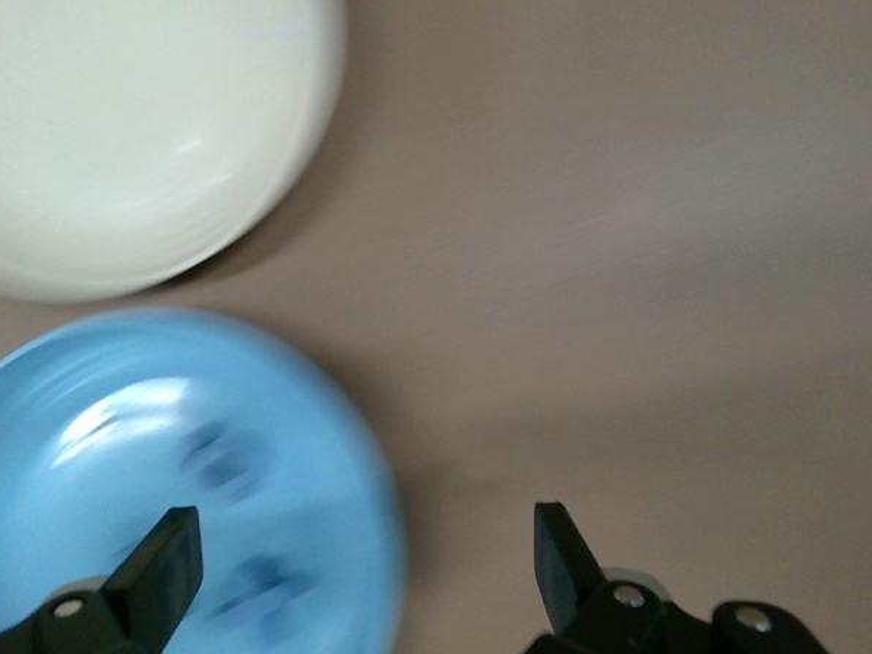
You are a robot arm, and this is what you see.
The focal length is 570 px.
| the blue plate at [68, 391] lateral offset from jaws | 139 millimetres left |
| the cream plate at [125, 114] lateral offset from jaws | 116 millimetres left |
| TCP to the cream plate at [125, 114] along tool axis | 107 millimetres |
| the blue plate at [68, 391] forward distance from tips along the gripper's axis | 88 millimetres |
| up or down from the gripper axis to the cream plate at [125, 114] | up |
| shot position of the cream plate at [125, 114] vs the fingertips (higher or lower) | higher |
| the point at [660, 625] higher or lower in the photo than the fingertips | lower |
